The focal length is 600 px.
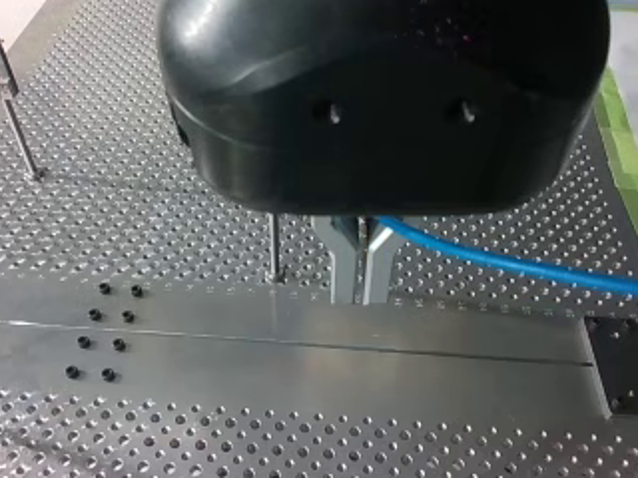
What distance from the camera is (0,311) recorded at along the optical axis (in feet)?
1.799

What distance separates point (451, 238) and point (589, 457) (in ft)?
0.810

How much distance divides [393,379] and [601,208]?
33.2 cm

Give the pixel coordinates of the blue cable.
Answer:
(531, 267)

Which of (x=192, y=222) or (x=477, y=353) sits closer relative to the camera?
(x=477, y=353)

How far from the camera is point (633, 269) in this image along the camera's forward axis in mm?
616

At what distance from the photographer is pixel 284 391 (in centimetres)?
50.5

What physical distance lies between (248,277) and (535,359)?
0.274m

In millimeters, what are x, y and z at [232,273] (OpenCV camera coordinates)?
(-85, 34, 591)

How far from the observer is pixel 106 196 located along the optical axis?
25.91 inches

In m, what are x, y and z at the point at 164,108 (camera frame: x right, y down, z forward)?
(-0.196, -0.166, 0.773)

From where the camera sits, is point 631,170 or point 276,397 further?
point 631,170

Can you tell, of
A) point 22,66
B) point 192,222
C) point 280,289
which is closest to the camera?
point 280,289

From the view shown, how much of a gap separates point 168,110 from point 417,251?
0.372 meters

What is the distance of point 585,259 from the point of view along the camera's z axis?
2.039ft

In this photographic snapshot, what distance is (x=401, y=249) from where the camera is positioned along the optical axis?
0.624m

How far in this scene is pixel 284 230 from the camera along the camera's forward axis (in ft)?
2.081

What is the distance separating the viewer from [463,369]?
52.7 centimetres
